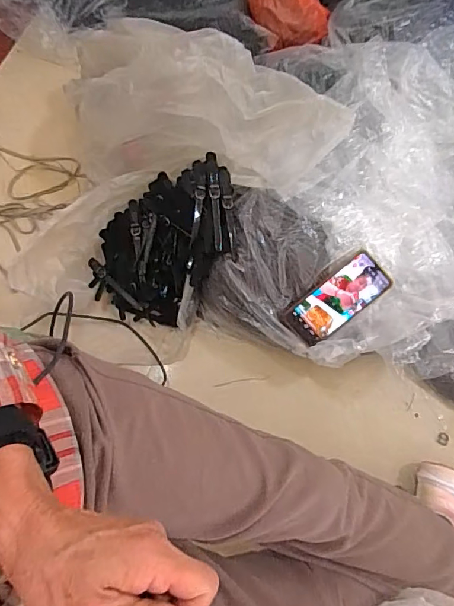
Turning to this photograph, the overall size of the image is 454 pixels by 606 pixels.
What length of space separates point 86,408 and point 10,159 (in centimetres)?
71.3

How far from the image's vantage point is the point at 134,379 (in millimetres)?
497

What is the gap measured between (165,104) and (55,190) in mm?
363

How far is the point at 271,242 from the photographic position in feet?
2.282

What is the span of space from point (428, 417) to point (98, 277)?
0.646m

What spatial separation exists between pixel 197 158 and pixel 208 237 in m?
0.148

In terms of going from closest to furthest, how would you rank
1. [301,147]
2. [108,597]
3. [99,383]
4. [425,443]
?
[108,597] → [99,383] → [301,147] → [425,443]

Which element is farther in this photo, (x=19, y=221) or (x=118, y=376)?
(x=19, y=221)

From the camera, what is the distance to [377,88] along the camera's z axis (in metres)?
0.658

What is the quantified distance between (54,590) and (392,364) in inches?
22.59

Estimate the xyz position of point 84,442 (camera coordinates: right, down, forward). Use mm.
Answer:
(-135, 132, 420)

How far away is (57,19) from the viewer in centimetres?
98.1

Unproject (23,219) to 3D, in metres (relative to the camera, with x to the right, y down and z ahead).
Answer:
(-0.407, -0.167, 0.887)

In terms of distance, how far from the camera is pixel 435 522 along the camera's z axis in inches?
24.42

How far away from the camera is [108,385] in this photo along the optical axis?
1.543 ft

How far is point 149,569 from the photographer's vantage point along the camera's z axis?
229mm

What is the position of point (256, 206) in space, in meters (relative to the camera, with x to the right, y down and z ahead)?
(0.047, -0.155, 0.714)

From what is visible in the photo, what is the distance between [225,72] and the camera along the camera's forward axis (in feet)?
2.023

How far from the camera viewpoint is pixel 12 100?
0.965 metres

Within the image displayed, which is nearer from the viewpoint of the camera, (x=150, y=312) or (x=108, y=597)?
(x=108, y=597)

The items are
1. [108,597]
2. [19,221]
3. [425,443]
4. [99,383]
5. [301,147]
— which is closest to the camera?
[108,597]

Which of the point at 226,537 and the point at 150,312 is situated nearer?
the point at 226,537

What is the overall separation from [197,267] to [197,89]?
0.264 metres
